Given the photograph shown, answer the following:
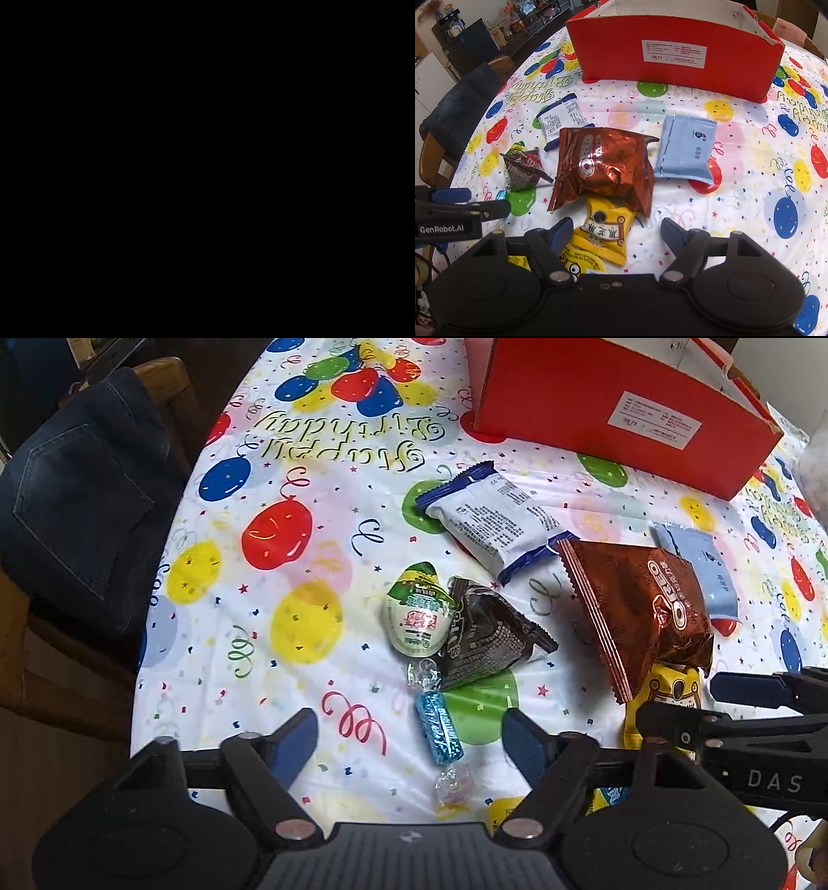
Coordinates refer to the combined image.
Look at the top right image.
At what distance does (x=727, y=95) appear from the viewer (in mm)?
224

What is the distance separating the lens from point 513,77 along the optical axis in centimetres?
35.0

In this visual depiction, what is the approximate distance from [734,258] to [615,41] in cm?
25.4

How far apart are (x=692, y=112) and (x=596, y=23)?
16.6 cm

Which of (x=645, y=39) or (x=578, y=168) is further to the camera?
(x=645, y=39)

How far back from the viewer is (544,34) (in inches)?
89.24

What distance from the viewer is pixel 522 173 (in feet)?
0.611

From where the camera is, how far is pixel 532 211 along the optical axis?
194 mm

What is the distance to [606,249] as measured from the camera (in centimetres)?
15.6

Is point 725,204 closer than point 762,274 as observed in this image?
No

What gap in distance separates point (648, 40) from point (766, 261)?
0.790ft

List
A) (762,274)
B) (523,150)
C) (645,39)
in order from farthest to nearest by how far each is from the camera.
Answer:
(523,150), (645,39), (762,274)

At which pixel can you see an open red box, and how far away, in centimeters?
[673,67], 21.8 centimeters

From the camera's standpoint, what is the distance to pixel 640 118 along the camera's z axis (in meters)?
0.225

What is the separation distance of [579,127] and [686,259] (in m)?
0.193

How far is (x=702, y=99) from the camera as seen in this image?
22.6cm

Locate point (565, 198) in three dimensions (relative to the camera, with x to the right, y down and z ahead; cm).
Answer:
(-4.4, 1.9, 15.7)

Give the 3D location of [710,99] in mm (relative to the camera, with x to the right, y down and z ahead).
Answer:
(124, -103, 224)

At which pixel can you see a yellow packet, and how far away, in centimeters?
(607, 232), 15.3 centimeters
